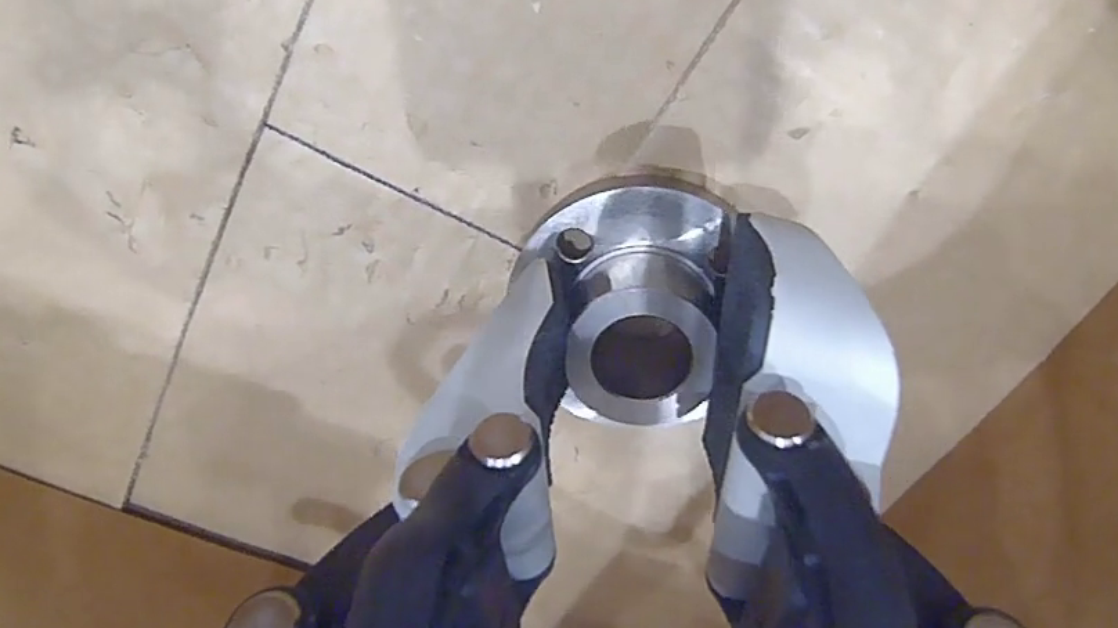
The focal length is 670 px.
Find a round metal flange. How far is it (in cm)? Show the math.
Position in the image: (642, 242)
Edges: (603, 417), (631, 177)
Apparent size = sqrt((631 - 603)^2 + (417 - 177)^2) = 242 px
Actual size ≈ 4.5 cm
Depth = focal length * actual size / apparent size = 670 * 4.5 / 242 = 12.5 cm
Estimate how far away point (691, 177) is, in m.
0.126
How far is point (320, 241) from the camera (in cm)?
12.7
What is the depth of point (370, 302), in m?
0.134
